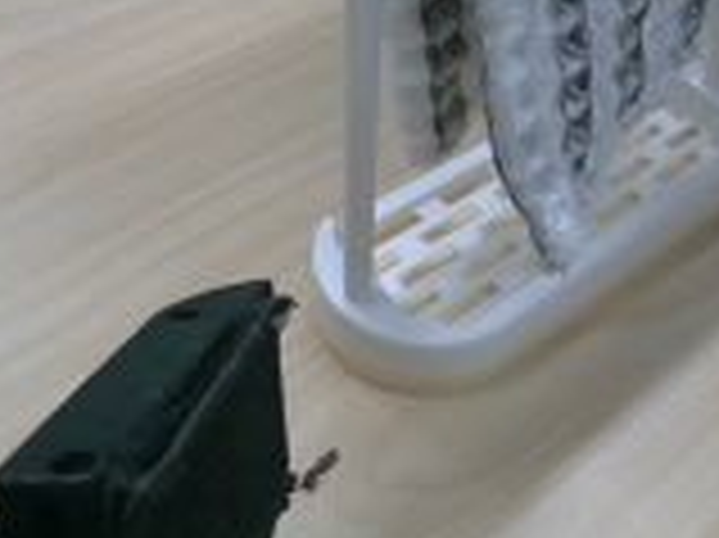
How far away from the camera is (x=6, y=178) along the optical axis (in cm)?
33.6

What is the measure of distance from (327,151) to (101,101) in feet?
0.267

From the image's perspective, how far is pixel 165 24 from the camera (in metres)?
0.391

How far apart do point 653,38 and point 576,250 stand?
0.214 feet

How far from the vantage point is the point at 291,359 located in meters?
0.287

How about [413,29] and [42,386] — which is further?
[42,386]

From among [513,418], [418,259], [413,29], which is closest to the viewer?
[413,29]

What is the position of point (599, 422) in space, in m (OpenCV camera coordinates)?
(0.067, 0.043, 0.269)

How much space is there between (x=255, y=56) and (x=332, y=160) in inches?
2.51

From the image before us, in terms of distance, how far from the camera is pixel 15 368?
0.287m

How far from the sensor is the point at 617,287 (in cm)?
29.8

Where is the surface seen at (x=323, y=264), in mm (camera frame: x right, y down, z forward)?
(-9, -1, 276)

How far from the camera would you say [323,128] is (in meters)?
0.351

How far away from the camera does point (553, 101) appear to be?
0.642 ft

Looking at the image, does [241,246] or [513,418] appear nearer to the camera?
[513,418]

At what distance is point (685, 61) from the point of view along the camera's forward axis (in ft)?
0.837

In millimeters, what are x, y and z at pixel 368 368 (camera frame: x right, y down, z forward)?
(3, 27, 275)

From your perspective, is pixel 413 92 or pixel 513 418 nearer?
pixel 413 92

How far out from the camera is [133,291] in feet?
0.998

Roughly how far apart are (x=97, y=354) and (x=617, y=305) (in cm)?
15.1

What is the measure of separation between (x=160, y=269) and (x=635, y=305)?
14.5 centimetres

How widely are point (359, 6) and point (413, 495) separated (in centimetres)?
12.8

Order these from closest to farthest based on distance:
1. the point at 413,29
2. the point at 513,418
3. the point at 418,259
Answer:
the point at 413,29 → the point at 513,418 → the point at 418,259
